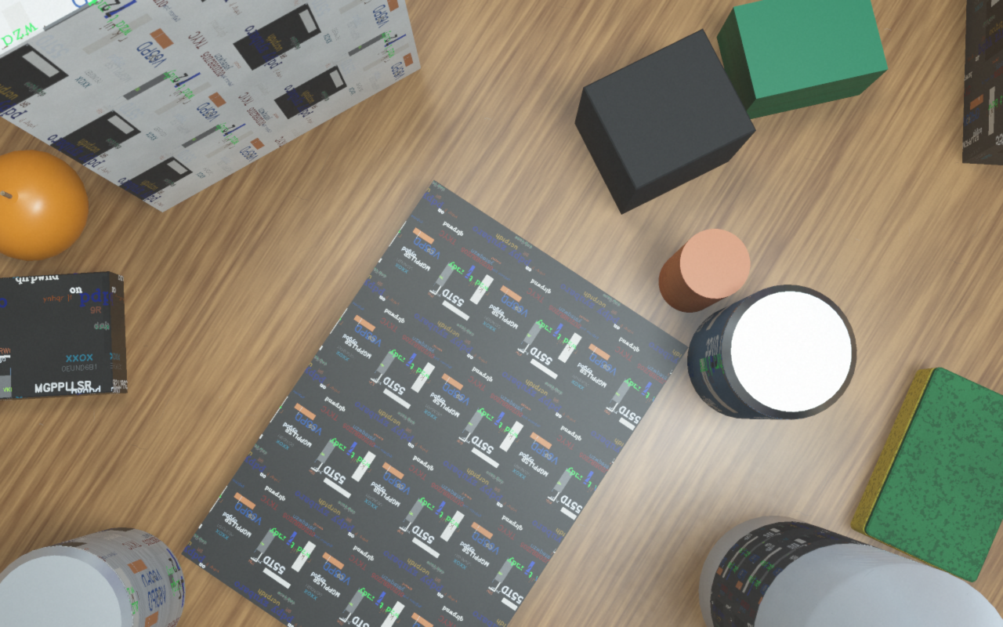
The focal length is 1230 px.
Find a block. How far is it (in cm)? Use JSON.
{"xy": [800, 52], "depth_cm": 67.8}
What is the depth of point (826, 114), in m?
0.73
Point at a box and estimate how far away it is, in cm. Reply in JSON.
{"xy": [662, 121], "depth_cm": 64.7}
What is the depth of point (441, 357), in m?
0.69
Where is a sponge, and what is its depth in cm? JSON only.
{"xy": [939, 476], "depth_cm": 67.9}
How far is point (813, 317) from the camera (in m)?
0.60
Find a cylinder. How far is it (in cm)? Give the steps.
Location: (704, 270)
Endpoints: (687, 241), (719, 300)
Size in the image = √((719 - 687)² + (300 - 241)²) = 67 px
Real size ≈ 3.4 cm
Depth = focal length · real size / size in the image = 1230 · 3.4 / 67 = 62.4 cm
